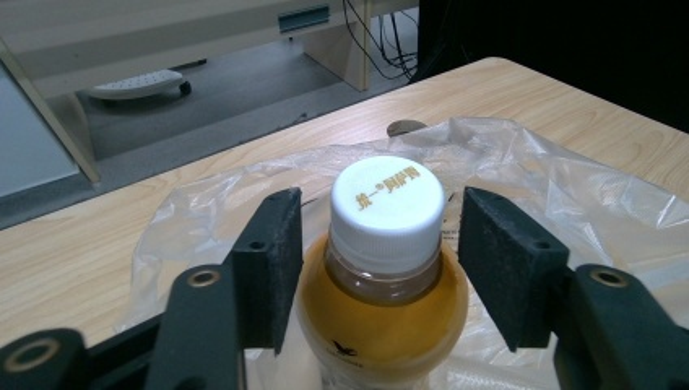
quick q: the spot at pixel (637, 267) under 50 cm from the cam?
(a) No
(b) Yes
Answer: b
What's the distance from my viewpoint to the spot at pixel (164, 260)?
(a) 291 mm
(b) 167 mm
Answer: b
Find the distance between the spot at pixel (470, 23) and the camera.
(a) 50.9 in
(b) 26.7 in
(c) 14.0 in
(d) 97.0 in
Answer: a
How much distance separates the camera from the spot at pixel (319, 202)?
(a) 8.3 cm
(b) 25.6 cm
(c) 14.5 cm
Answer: b
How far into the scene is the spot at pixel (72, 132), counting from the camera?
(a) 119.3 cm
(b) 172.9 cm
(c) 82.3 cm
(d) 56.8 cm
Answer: a
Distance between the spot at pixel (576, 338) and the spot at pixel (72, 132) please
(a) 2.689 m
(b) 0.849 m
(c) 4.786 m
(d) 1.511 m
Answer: d
